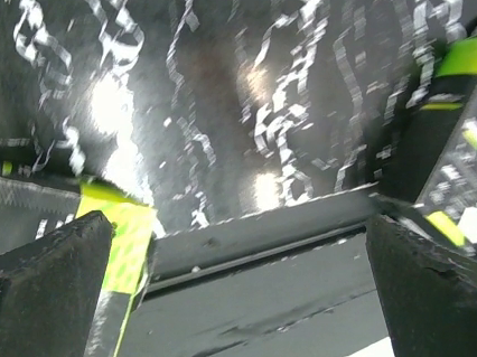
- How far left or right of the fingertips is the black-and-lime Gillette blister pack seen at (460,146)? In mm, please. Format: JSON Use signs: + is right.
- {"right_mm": 187}
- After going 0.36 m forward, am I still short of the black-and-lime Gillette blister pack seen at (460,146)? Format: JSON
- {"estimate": false}
